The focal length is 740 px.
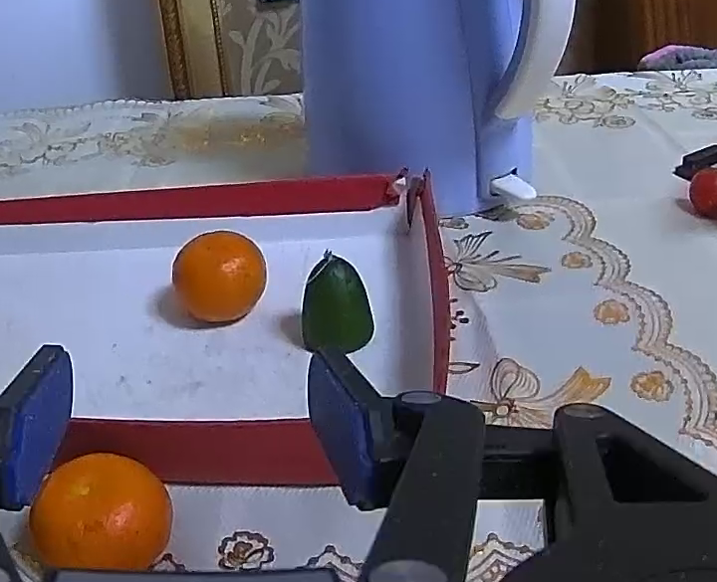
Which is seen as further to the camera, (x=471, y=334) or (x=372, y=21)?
(x=372, y=21)

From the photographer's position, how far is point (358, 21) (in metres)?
0.40

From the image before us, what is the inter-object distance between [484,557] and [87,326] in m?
0.22

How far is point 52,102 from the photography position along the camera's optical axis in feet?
3.22

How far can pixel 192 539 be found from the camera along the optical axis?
0.779 feet

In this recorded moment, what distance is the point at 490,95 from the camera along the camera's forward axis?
0.40 metres

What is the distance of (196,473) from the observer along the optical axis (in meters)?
0.25

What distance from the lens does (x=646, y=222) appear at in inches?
16.27

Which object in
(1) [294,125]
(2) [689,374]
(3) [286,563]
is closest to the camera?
(3) [286,563]

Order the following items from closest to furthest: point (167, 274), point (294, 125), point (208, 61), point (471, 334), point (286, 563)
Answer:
point (286, 563) < point (471, 334) < point (167, 274) < point (294, 125) < point (208, 61)

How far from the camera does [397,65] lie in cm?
39.9

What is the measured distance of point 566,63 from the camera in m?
1.07

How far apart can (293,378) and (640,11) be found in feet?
2.86

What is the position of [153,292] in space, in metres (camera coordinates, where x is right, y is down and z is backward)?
(-0.104, 0.002, -0.373)

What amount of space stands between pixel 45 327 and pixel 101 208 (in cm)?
9.0

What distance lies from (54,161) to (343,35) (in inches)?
11.39

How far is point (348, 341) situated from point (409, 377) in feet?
0.11

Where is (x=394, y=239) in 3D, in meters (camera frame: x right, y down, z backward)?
(0.020, -0.028, -0.405)

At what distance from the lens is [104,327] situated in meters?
0.35

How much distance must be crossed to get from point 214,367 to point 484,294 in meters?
0.13

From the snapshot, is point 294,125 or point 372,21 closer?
point 372,21

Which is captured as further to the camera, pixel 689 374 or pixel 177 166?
pixel 177 166

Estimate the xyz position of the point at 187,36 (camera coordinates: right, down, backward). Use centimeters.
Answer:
(-21.1, -32.2, -88.5)
